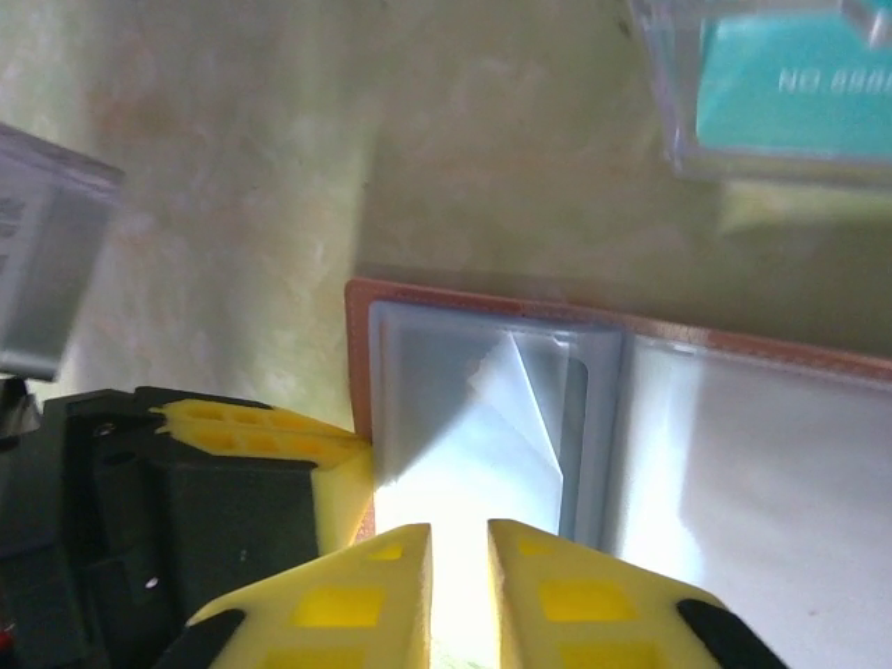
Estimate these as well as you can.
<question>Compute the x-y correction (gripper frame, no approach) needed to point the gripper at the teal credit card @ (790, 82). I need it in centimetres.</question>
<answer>right by 5.2 centimetres, then up by 7.3 centimetres</answer>
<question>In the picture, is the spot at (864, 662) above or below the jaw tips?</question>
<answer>below</answer>
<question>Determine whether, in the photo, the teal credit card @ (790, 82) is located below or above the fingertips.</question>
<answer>above</answer>
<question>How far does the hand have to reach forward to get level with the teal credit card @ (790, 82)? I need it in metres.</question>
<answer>0.025 metres</answer>
